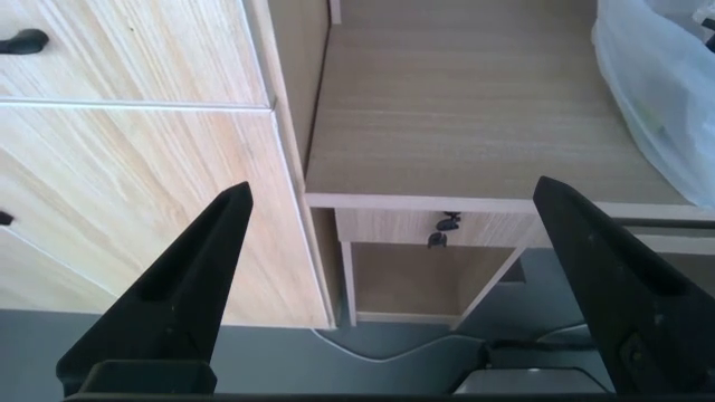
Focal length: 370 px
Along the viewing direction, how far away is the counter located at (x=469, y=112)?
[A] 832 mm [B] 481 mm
[B]
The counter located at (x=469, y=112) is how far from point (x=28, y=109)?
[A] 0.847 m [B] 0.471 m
[B]
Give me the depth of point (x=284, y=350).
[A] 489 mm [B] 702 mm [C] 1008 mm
[C]
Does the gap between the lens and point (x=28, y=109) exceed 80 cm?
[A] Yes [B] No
[B]
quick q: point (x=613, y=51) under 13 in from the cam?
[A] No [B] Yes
[A]
